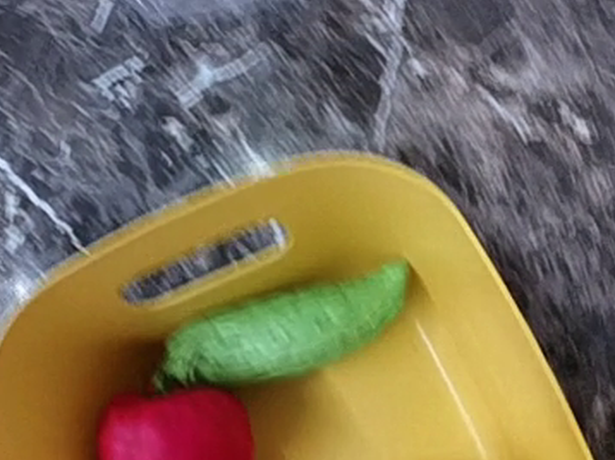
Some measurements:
**How far is pixel 310,59 from where the picture was taken? Use mm. Reply in plain English.**
It's about 373 millimeters away.

**How far is pixel 462,419 from where the picture was taken? Use mm. Reply in plain English.**
It's about 282 millimeters away.

**How far is pixel 497,459 from where the picture was taken? Use mm. Reply in plain English.**
It's about 269 millimeters away.

**How far is pixel 162,429 from where the picture was taken? Use mm. Reply in plain English.**
It's about 234 millimeters away.

